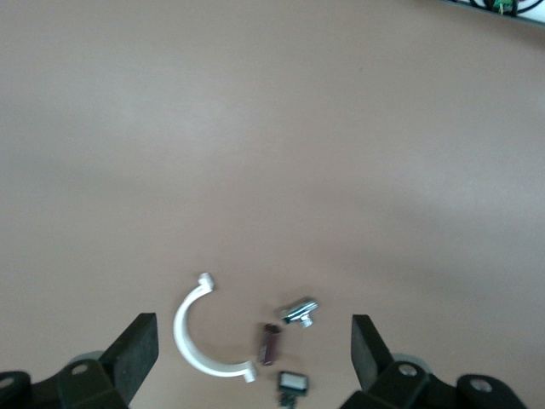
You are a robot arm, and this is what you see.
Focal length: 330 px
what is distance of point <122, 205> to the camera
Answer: 21.4 inches.
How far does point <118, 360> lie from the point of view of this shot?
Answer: 4.5 inches.
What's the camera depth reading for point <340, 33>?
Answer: 19.2 inches.
